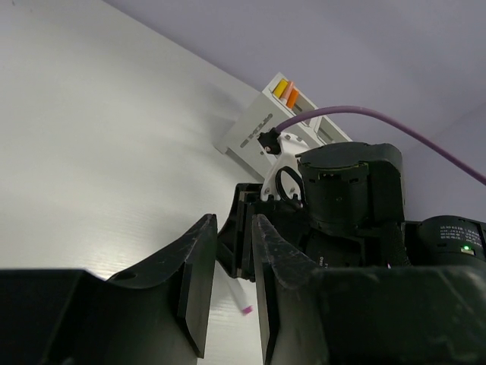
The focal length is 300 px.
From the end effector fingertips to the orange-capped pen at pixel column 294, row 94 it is 38.8 centimetres.
